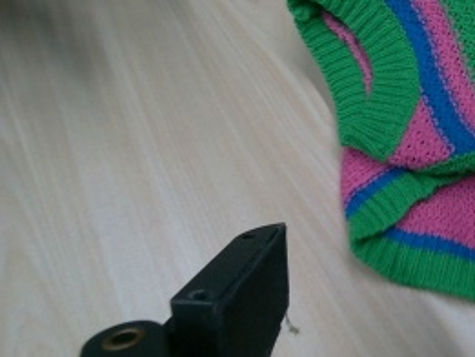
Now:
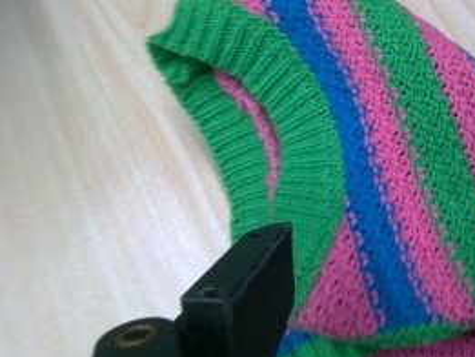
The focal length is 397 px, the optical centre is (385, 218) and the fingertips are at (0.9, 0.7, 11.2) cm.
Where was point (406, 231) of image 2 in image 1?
[462, 106]
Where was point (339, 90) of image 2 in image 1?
[412, 22]
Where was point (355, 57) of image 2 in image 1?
[424, 0]
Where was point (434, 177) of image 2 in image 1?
out of view
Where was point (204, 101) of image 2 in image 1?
[316, 35]
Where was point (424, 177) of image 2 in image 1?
[473, 73]
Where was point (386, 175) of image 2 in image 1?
[447, 73]
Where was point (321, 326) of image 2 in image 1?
[411, 157]
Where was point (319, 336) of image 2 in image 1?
[407, 168]
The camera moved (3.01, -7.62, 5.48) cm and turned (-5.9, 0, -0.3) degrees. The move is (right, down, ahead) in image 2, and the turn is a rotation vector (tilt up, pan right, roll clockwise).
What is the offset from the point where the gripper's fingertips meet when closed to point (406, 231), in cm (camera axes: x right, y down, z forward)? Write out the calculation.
In image 1: (462, 106)
Lens distortion: small
Corrected for the turn = (462, 106) rotated by (5.9, 0, 0.3) degrees = (465, 61)
Disparity in y = 61 - 231 = -170 px
Pixels from centre = 61 - 218 = -157 px
Depth = (focal length * move down - pixels from centre * move ahead) / disparity = (397 * (-7.62) - (-157) * 5.48) / (-170) = (-3025.14 - (-860.36)) / (-170) = -2164.78 / (-170) = 12.7 cm
Right of the camera = (x - centre x) * depth / focal length = (406 - 385) * 12.7 / 397 = 0.7 cm
Down from the camera = (y - centre y) * depth / focal length = (231 - 218) * 12.7 / 397 = 0.4 cm
Offset = (right, down, depth) - fingertips = (0.7, 0.4, 12.7) - (0.9, 0.7, 11.2) = (-0.2, -0.3, 1.5) cm
Would the fingertips close on that exact spot? no
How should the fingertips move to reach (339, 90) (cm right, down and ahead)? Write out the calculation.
In image 1: (412, 22)
Lens distortion: small
Corrected for the turn = (412, 22) rotated by (5.9, 0, 0.3) degrees = (415, -32)
Disparity in y = -32 - 90 = -122 px
Pixels from centre = -32 - 218 = -250 px
Depth = (focal length * move down - pixels from centre * move ahead) / disparity = (397 * (-7.62) - (-250) * 5.48) / (-122) = (-3025.14 - (-1370)) / (-122) = -1655.14 / (-122) = 13.6 cm
Right of the camera = (x - centre x) * depth / focal length = (339 - 385) * 13.6 / 397 = -1.6 cm
Down from the camera = (y - centre y) * depth / focal length = (90 - 218) * 13.6 / 397 = -4.4 cm
Offset = (right, down, depth) - fingertips = (-1.6, -4.4, 13.6) - (0.9, 0.7, 11.2) = (-2.5, -5.1, 2.4) cm
Would the fingertips close on that exact spot? no
